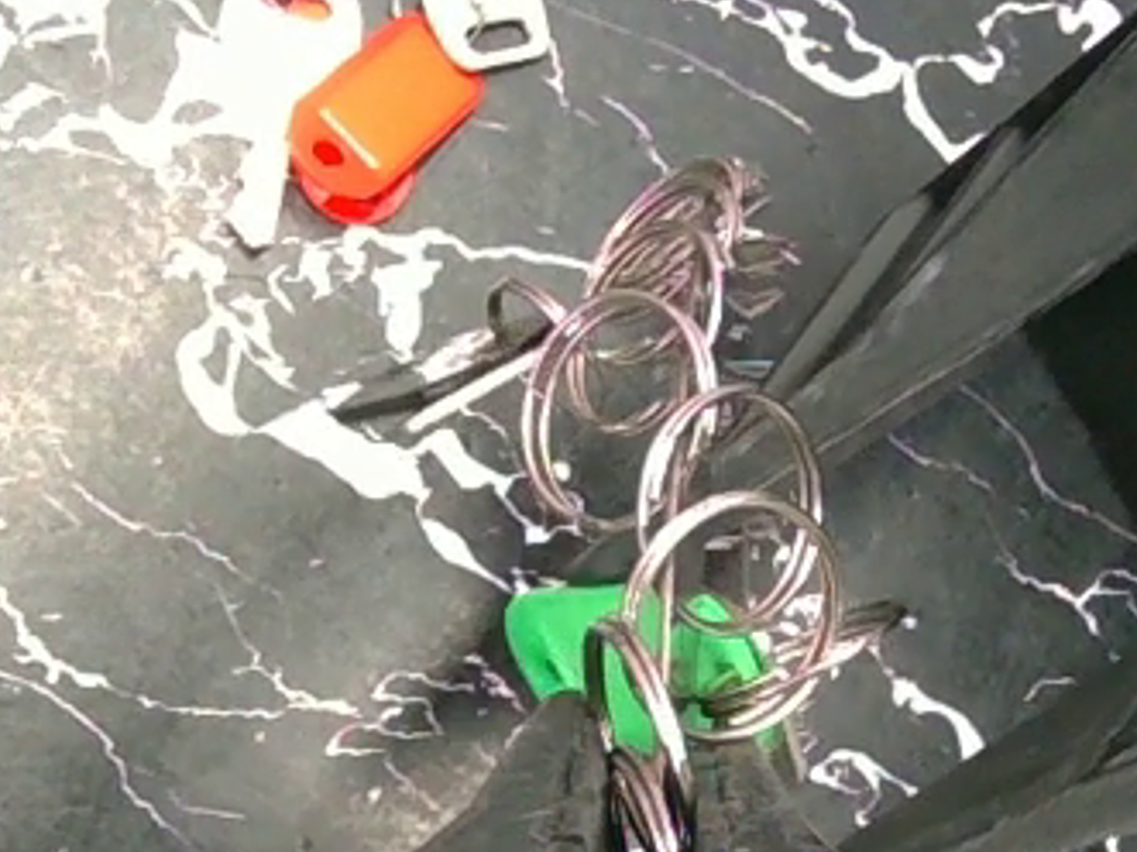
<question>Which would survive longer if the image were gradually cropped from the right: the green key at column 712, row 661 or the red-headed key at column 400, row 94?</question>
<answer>The red-headed key</answer>
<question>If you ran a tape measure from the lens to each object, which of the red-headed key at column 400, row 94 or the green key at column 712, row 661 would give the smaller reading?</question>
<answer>The green key</answer>
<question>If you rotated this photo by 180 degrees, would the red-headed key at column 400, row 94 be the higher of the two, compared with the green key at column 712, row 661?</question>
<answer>No</answer>
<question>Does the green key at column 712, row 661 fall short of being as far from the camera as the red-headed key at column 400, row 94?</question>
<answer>Yes</answer>
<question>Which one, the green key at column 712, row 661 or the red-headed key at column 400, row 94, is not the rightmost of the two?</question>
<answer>The red-headed key</answer>
